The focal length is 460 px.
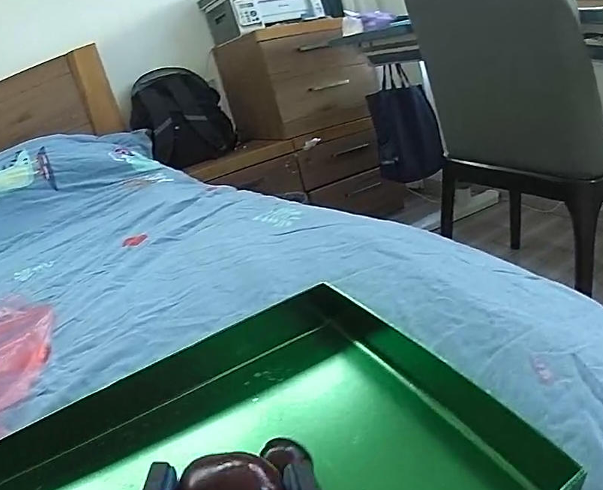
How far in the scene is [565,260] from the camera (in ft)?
4.43

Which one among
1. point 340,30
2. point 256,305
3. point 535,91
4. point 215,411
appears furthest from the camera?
point 340,30

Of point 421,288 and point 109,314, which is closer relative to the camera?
point 421,288

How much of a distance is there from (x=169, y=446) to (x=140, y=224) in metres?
0.56

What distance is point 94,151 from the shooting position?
50.03 inches

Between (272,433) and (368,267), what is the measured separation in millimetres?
186

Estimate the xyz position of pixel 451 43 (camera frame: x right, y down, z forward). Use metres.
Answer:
(0.329, -0.445, 0.897)

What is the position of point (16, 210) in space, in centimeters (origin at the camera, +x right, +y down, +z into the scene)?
(-73.5, -12.7, 105.2)

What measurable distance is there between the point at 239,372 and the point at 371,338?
93 millimetres

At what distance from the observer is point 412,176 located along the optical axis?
5.297 ft

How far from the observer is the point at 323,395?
26.6cm

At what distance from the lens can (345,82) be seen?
1.73 m

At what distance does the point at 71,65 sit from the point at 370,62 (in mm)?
1056

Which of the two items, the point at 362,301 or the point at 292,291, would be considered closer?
the point at 362,301

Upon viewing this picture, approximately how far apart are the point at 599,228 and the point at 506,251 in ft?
1.50

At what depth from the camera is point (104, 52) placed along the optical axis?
63.05 inches

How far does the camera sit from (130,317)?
1.361 feet

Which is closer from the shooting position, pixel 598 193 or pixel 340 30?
pixel 598 193

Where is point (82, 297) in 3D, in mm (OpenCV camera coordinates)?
(-259, 55, 502)

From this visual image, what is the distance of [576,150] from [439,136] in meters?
0.90

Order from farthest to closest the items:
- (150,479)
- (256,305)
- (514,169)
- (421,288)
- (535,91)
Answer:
1. (514,169)
2. (535,91)
3. (256,305)
4. (421,288)
5. (150,479)

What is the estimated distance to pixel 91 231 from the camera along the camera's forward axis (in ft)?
2.65

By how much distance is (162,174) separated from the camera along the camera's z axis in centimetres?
122.5
